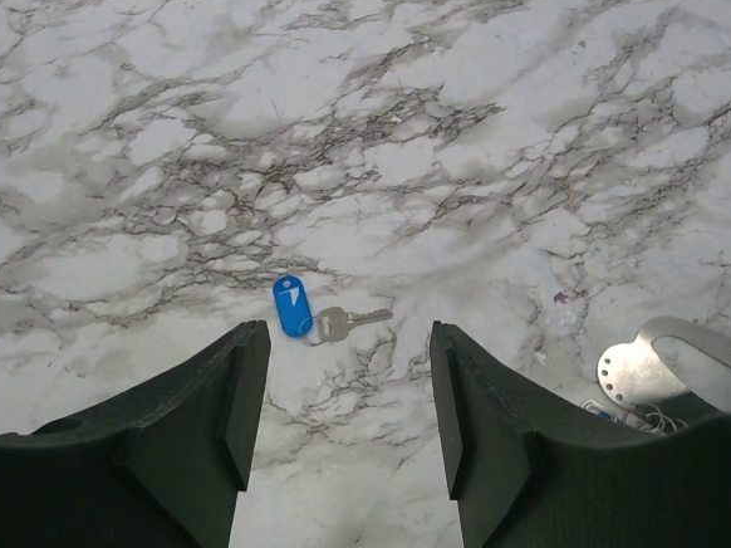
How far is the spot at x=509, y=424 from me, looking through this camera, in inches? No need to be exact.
3
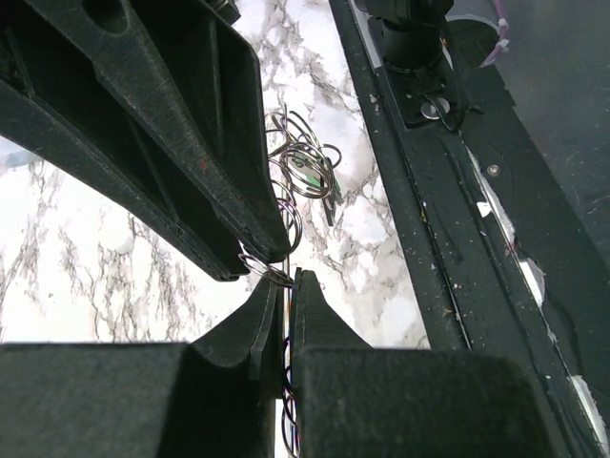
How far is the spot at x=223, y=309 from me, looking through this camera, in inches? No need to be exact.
15
